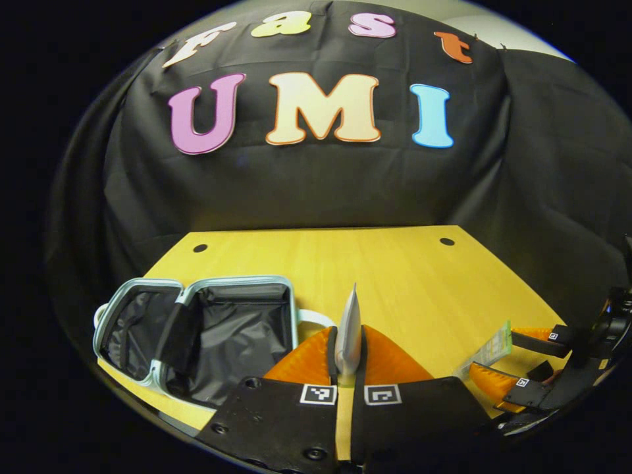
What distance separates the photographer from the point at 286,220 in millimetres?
728

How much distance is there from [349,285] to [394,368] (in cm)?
39.4

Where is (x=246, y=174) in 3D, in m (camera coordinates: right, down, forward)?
(-0.230, -0.224, 0.629)

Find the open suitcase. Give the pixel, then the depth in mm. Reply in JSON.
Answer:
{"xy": [195, 336], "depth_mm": 302}

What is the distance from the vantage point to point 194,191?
0.661 metres

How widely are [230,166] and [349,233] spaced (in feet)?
1.555

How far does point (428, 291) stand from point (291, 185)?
52.6 centimetres

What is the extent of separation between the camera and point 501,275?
413mm

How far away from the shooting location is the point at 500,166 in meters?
0.553

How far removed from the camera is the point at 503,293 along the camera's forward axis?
354mm

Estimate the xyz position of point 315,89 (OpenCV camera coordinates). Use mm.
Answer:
(-28, -484, 473)

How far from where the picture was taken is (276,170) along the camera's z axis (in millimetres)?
623

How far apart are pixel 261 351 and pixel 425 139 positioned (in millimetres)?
774

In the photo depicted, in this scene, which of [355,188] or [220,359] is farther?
[355,188]

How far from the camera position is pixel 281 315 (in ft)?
1.205

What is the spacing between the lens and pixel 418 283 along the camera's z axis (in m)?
0.445

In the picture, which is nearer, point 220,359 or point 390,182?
point 220,359

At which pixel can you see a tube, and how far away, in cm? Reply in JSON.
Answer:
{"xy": [347, 332], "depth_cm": 10.1}

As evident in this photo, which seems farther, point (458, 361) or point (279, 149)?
point (279, 149)
